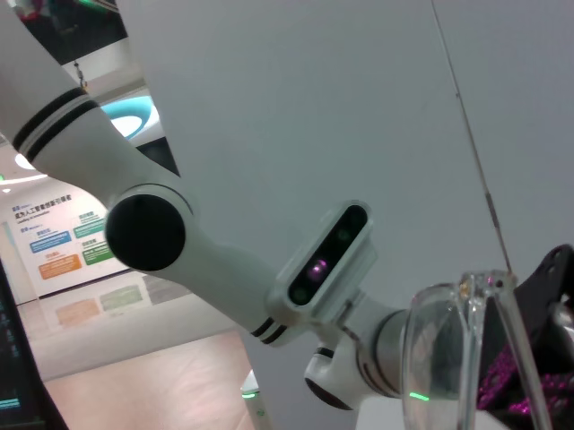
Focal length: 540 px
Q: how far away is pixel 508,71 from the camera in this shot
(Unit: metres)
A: 0.638 metres.
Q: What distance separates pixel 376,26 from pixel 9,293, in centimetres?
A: 82.9 centimetres.
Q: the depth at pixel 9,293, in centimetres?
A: 103.6 centimetres.
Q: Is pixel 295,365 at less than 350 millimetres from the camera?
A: No.
